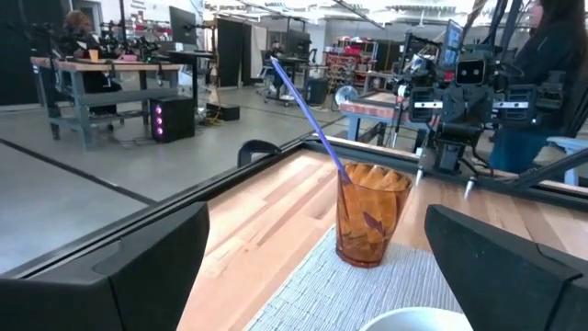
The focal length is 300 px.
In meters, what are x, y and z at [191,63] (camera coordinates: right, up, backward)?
(-1.397, 1.393, -3.957)

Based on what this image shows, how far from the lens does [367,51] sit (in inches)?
189.14

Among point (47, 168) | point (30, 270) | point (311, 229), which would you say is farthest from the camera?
point (47, 168)

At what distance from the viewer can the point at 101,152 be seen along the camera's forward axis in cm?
312.0

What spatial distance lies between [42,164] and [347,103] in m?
2.79

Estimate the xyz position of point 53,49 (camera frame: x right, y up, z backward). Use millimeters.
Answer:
(-2368, 1162, -2874)

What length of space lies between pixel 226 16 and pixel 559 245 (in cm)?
541.7

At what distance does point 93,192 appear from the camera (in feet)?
7.54

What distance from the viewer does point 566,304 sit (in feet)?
0.19

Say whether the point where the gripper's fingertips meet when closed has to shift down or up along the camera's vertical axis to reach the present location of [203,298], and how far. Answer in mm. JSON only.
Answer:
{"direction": "down", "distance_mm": 122}

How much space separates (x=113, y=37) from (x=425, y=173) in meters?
3.74

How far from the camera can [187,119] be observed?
12.239 ft

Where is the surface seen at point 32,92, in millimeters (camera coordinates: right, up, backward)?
(-3359, 966, -3752)

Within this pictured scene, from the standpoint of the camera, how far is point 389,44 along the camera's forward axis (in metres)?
4.41

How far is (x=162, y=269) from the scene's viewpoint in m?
0.08

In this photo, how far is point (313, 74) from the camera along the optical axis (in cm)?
527.5

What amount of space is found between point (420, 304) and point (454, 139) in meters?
0.47

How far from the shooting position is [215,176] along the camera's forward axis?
0.57 metres

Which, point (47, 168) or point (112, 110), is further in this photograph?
point (112, 110)

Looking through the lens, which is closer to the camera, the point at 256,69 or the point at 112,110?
the point at 112,110

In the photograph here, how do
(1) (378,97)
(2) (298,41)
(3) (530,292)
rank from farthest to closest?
(2) (298,41)
(1) (378,97)
(3) (530,292)

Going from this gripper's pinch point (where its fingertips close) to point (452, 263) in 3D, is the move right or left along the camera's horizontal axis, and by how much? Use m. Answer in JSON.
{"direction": "right", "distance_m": 0.039}

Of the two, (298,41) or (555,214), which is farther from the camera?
(298,41)

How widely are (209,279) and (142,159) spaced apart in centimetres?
307.3

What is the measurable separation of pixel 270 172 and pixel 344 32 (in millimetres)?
4904

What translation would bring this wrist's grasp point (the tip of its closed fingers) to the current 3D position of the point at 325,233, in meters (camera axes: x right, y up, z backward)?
(0.035, -0.081, -0.344)

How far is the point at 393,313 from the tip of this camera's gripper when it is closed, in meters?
0.16
